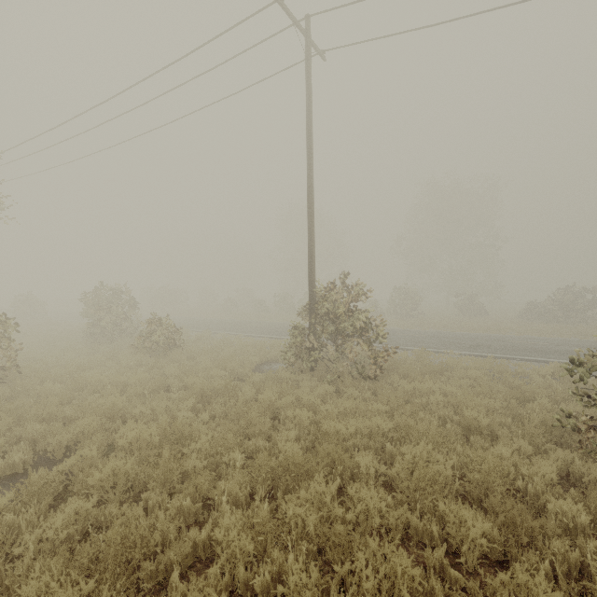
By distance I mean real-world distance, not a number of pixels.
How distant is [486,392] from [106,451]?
30.3ft

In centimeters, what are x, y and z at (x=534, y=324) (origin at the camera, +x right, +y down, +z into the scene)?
(1830, 199, 2319)

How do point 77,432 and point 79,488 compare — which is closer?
point 79,488

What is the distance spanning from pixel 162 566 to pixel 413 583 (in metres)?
2.66

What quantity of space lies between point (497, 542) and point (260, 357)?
35.4ft

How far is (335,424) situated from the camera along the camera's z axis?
5.89 m

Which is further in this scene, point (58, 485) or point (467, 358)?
point (467, 358)

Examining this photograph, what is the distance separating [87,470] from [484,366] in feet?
38.5

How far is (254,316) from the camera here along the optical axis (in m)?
32.2

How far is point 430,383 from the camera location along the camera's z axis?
865cm

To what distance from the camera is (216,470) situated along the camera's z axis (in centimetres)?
529

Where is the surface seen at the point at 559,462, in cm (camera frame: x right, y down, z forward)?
(436, 274, 499)

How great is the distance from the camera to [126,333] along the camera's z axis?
17.7 metres

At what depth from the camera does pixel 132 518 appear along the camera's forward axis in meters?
3.76

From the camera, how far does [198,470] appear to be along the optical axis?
5.15 metres

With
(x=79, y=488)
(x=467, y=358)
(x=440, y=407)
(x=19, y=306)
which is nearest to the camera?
(x=79, y=488)

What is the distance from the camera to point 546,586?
292 cm

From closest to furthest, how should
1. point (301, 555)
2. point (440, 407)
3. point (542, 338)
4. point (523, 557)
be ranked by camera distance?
point (301, 555)
point (523, 557)
point (440, 407)
point (542, 338)

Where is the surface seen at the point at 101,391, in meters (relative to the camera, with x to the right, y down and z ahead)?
(-5.55, 2.61, 8.40)

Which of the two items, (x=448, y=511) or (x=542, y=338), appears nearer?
(x=448, y=511)
